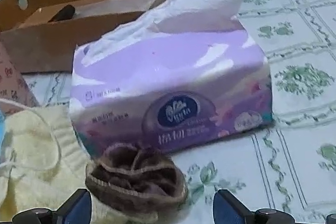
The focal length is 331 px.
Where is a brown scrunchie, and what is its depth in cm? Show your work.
Location: (136, 179)
Edges: (94, 160), (182, 204)
Size in the image = √((182 - 94)² + (204 - 160)²) = 98 px
Actual size ≈ 5.8 cm
Depth = focal length × actual size / size in the image = 331 × 5.8 / 98 = 19.6 cm
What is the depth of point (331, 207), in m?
0.173
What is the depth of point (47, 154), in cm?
25.1
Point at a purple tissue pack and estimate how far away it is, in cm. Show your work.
Location: (175, 86)
Edges: (70, 99), (257, 44)
Size in the image = √((257 - 70)² + (99 - 44)²) = 195 px
Actual size ≈ 13.1 cm
Depth = focal length × actual size / size in the image = 331 × 13.1 / 195 = 22.2 cm
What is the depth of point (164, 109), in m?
0.214
